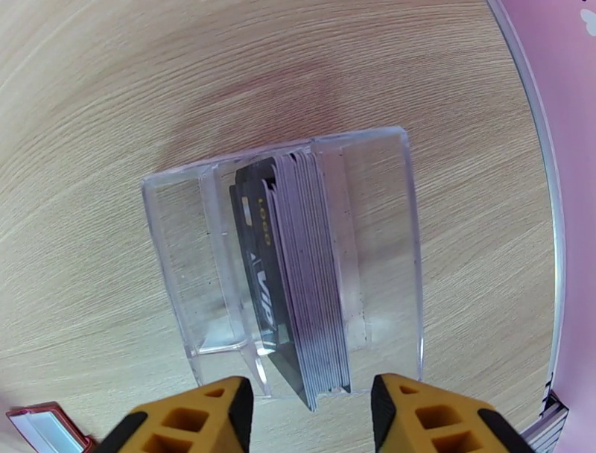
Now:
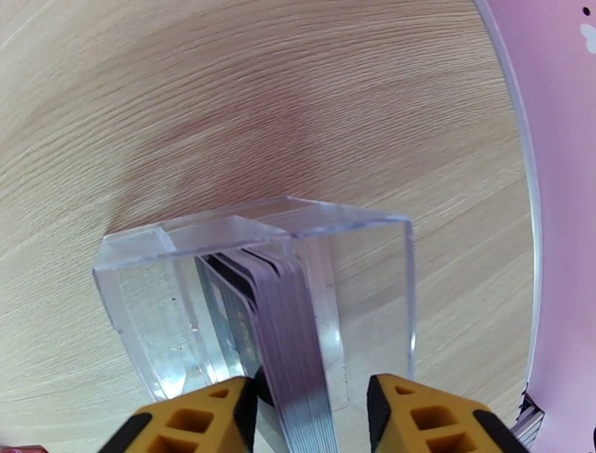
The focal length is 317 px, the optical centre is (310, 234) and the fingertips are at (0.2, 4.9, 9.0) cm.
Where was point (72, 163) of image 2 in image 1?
[135, 113]
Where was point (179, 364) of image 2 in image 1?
[206, 302]
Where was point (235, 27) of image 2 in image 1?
[279, 11]
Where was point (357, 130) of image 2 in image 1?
[383, 93]
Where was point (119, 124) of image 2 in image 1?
[181, 82]
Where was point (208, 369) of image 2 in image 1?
[234, 306]
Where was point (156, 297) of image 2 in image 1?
[196, 233]
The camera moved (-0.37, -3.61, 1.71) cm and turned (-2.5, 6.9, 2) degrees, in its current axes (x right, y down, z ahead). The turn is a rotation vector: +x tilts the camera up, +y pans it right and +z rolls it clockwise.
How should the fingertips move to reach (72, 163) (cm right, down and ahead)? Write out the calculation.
Same point in image 1: (135, 113)
Lens distortion: too large to triangulate
Estimated depth ~ 11.1 cm
Right of the camera ~ -11.2 cm
Down from the camera ~ -3.3 cm
Offset = (right, down, depth) - fingertips = (-11.2, -3.3, 11.1) - (0.2, 4.9, 9.0) = (-11.4, -8.2, 2.1) cm
Between the fingers? no
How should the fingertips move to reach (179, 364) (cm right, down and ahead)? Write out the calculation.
Same point in image 1: (206, 302)
Lens distortion: too large to triangulate
Estimated depth ~ 13.7 cm
Right of the camera ~ -6.6 cm
Down from the camera ~ 6.5 cm
Offset = (right, down, depth) - fingertips = (-6.6, 6.5, 13.7) - (0.2, 4.9, 9.0) = (-6.8, 1.6, 4.7) cm
Between the fingers? no
